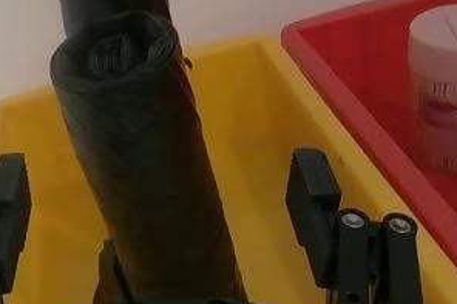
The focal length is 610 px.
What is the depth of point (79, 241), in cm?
39.1
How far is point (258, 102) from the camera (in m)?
0.425
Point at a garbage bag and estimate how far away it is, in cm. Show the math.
Location: (150, 167)
Opposite edges: (87, 180), (205, 149)
Size in pixels = sqrt((205 - 87)^2 + (180 - 149)^2) = 122 px
Real size: about 4.1 cm
Distance from the camera = focal length * real size / size in pixels = 610 * 4.1 / 122 = 20.5 cm
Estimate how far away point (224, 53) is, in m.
0.414
